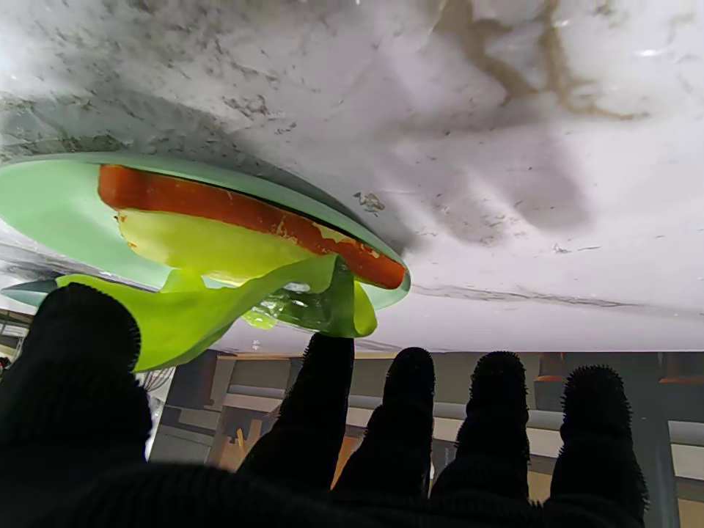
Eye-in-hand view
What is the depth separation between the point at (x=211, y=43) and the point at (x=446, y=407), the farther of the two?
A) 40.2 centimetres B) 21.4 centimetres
A
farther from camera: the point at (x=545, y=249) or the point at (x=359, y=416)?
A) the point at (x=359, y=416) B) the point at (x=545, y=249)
A
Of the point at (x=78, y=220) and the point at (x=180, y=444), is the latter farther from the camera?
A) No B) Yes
B
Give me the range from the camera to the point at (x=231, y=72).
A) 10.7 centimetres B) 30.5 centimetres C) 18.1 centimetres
A
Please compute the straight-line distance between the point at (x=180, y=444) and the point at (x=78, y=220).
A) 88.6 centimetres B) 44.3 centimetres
A
